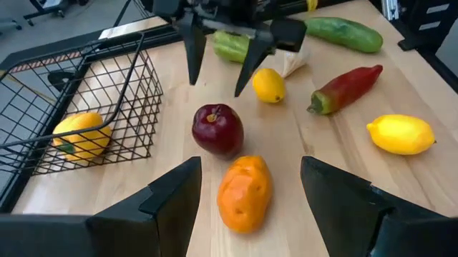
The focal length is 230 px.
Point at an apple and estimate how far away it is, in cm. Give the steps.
Position in the image: (217, 122)
Edges: (217, 104), (217, 155)
Size in pixels = 155 - 104 = 51 px
Actual size ~ 6.8 cm
Distance = focal length * actual size / size in pixels = 230 * 6.8 / 51 = 30.7 cm
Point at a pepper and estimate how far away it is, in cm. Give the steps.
Position in the image: (346, 88)
Edges: (307, 110), (382, 69)
Size in pixels = sqrt((382 - 307)**2 + (110 - 69)**2) = 85 px
Actual size ~ 13.8 cm
Distance = focal length * actual size / size in pixels = 230 * 13.8 / 85 = 37.3 cm
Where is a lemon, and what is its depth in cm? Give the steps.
Position in the image: (401, 132)
Edges: (401, 115), (401, 154)
Size in pixels = 154 - 115 = 39 px
Actual size ~ 4.8 cm
Distance = focal length * actual size / size in pixels = 230 * 4.8 / 39 = 28.3 cm
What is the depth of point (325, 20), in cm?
45.8
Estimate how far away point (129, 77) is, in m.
0.329
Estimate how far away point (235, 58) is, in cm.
47.3
